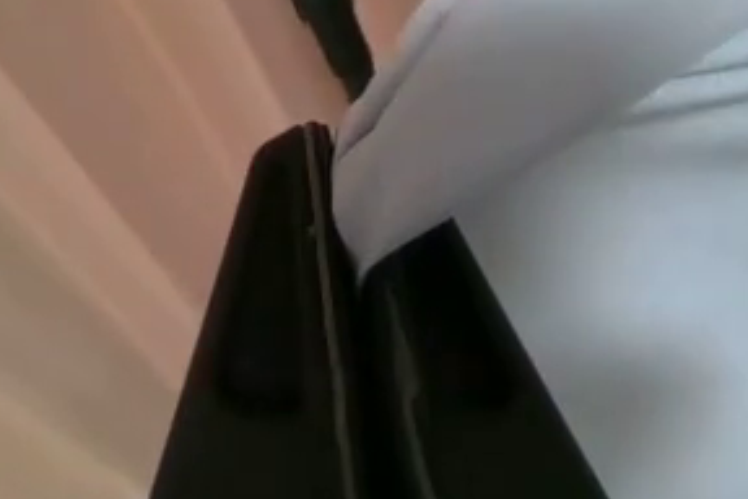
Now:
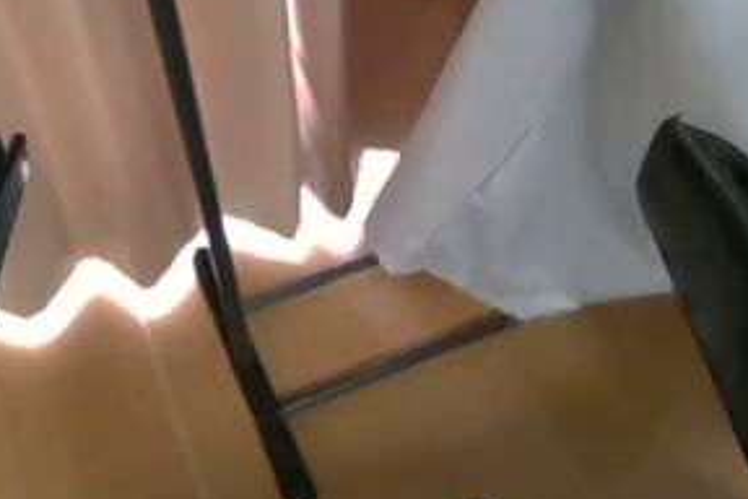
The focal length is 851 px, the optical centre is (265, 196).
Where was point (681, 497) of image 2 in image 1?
out of view
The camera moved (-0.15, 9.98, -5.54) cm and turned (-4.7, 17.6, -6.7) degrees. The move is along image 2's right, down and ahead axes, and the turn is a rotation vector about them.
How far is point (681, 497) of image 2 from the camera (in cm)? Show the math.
Same point in image 1: out of view, so can't triangulate
Estimated depth ≈ 96.1 cm
